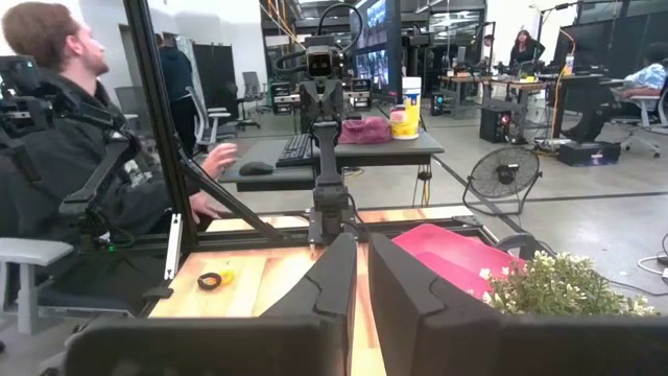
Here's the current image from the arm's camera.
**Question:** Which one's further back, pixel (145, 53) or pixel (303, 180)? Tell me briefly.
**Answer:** Of pixel (145, 53) and pixel (303, 180), the more distant from the viewpoint is pixel (303, 180).

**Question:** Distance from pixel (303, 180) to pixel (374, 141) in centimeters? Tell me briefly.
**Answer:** A straight line from pixel (374, 141) to pixel (303, 180) would be 28.2 centimeters long.

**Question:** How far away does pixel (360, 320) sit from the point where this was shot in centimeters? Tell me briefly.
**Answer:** The distance between the lens and pixel (360, 320) is 59.4 centimeters.

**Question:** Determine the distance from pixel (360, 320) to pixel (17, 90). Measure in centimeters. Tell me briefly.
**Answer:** Straight-line distance, pixel (360, 320) to pixel (17, 90): 76.4 centimeters.

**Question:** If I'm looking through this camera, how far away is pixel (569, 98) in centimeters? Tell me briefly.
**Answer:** In this image, the depth of pixel (569, 98) is roughly 396.2 centimeters.

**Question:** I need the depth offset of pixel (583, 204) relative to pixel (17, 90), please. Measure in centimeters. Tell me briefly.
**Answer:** The difference in camera distance, pixel (583, 204) minus pixel (17, 90), is 226.4 centimeters.

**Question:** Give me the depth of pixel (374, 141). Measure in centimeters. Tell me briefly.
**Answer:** Pixel (374, 141) is at a depth of 118.3 centimeters.

